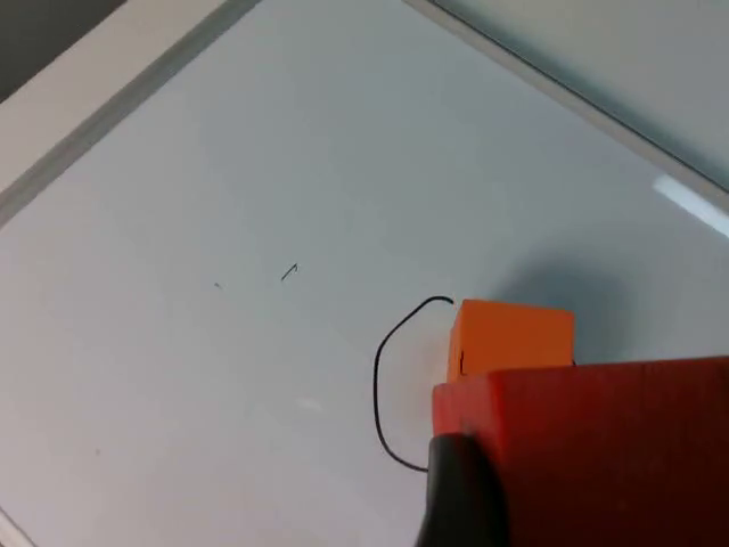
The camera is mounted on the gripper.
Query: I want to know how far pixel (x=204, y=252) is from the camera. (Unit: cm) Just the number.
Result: 39.3
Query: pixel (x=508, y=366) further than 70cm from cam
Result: no
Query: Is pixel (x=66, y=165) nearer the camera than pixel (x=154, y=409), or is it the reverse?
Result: pixel (x=154, y=409)
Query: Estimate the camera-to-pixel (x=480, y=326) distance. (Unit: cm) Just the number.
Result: 31.7
